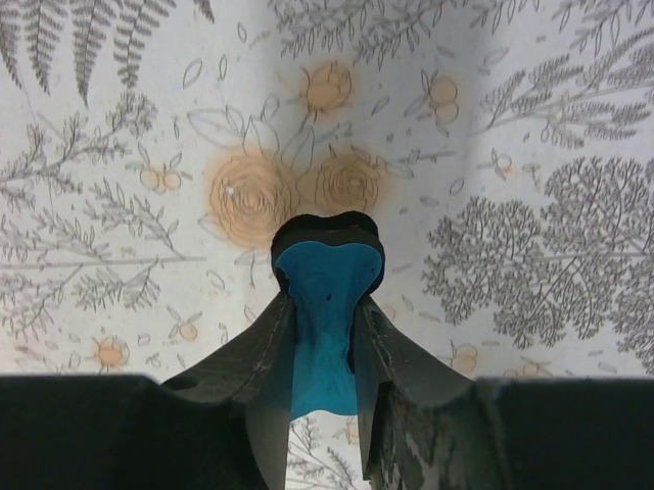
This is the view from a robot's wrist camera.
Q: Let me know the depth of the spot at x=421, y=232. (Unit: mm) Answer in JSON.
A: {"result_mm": 189}
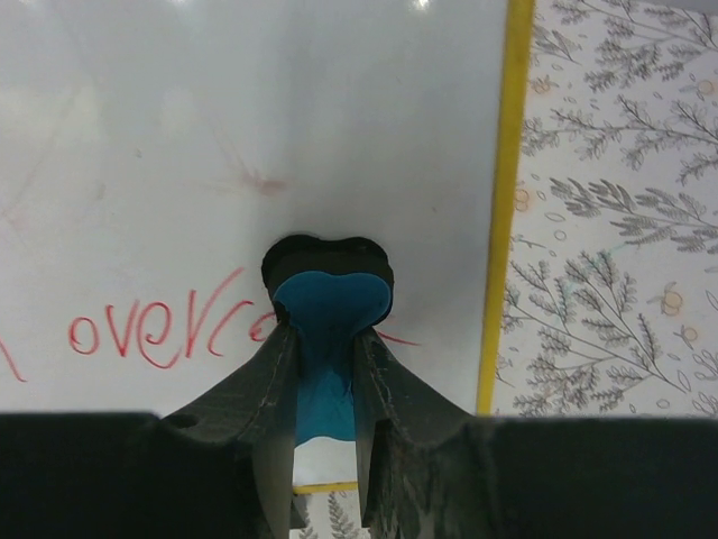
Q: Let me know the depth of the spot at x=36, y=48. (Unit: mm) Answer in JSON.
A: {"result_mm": 104}
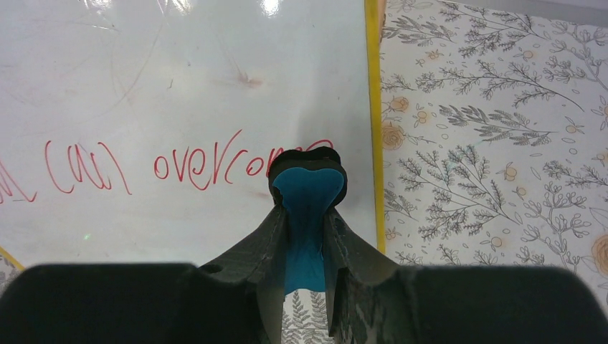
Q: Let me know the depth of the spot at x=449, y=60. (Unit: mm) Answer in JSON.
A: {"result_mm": 334}
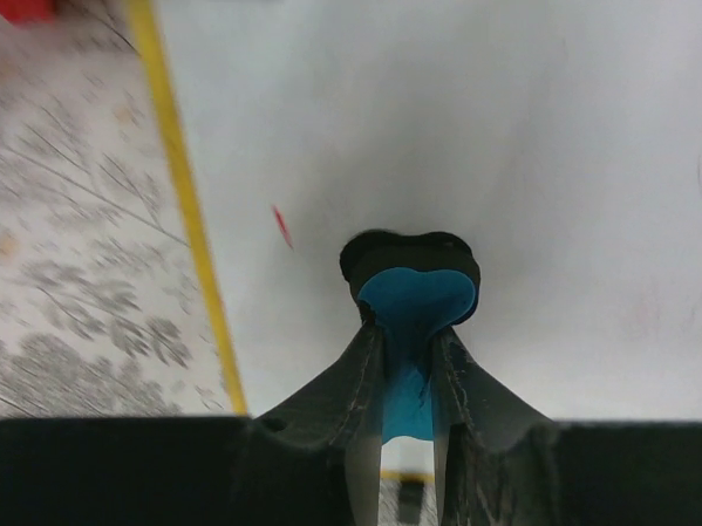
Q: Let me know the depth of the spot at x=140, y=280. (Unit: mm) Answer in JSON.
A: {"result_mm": 296}
